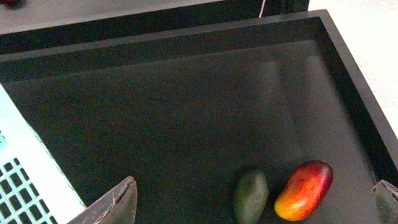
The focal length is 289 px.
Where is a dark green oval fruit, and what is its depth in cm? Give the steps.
Position in the image: (251, 198)
Edges: (233, 200), (266, 200)
Size in pixels = 266 - 233 = 33 px
Actual size ≈ 5.1 cm
Distance = focal length × actual size / size in pixels = 289 × 5.1 / 33 = 44.7 cm
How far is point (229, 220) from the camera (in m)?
0.462
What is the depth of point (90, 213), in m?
0.078
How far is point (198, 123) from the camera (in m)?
0.604
